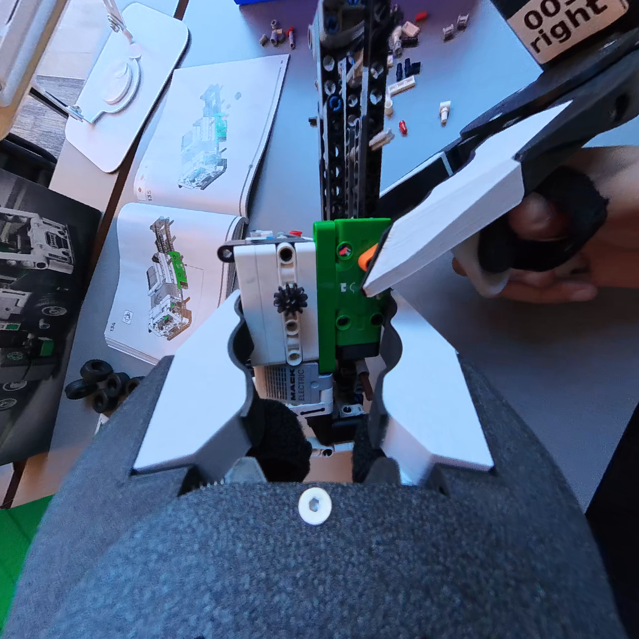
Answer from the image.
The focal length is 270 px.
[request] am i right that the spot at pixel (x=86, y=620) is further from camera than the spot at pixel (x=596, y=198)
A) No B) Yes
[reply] A
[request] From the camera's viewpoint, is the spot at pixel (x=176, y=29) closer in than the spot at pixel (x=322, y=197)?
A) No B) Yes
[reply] A
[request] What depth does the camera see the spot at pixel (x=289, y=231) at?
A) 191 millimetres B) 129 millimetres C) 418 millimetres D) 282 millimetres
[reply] D
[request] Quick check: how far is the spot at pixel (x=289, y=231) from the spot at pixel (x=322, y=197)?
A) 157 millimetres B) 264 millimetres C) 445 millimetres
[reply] A
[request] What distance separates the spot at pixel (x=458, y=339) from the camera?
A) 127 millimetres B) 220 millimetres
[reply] B
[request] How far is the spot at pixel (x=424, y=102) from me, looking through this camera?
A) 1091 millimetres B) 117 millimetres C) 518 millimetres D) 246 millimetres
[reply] D
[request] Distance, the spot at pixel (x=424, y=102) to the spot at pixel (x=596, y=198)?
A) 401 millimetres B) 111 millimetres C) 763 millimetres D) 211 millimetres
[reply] D
